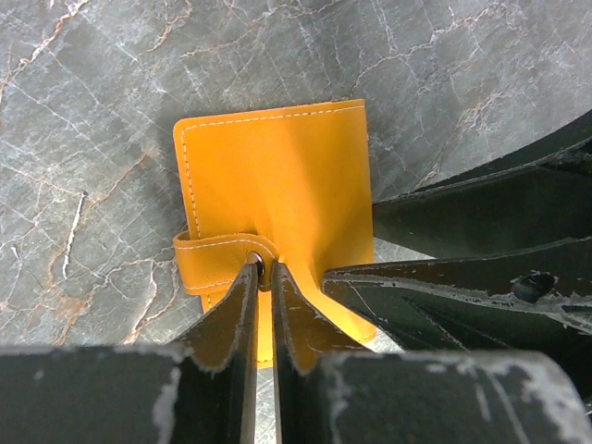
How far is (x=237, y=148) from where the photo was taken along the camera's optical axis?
0.456ft

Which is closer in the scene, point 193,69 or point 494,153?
point 193,69

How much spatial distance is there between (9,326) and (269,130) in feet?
0.405

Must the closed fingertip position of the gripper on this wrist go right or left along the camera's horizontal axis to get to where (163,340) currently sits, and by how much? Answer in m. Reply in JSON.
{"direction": "left", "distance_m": 0.045}

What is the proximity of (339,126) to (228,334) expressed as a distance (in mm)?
95

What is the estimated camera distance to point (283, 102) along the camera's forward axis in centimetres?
16.0

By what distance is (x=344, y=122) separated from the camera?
151mm

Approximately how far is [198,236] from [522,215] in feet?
0.369

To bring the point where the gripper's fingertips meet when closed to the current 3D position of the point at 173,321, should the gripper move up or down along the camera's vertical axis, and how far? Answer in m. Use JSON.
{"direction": "down", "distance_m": 0.023}

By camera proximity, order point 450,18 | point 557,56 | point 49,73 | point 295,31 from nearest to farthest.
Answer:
1. point 49,73
2. point 295,31
3. point 450,18
4. point 557,56

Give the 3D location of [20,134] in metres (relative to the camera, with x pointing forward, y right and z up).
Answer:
(0.132, -0.095, 0.030)

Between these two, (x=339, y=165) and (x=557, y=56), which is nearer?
(x=339, y=165)

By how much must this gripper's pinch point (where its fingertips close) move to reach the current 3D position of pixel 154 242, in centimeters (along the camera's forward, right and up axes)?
(0.7, -4.5, 1.1)

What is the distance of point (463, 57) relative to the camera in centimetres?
18.2

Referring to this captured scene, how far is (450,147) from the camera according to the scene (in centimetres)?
19.1

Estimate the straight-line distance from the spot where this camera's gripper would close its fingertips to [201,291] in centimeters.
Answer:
2.6

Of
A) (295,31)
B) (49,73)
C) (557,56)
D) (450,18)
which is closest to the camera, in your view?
(49,73)

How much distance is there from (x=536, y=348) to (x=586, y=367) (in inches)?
0.53

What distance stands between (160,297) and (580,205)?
15.2cm

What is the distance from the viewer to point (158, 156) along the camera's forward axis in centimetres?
14.9

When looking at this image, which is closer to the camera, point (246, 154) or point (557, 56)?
point (246, 154)

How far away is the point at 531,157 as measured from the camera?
0.432 feet

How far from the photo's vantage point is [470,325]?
0.123 m

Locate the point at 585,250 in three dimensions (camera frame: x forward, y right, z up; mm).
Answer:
(90, 62, -6)

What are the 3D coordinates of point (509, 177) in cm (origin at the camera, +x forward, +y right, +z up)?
(13.3, 6.8, 1.4)

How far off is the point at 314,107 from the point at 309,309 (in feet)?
0.257

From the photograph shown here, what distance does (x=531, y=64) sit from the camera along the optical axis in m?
0.195
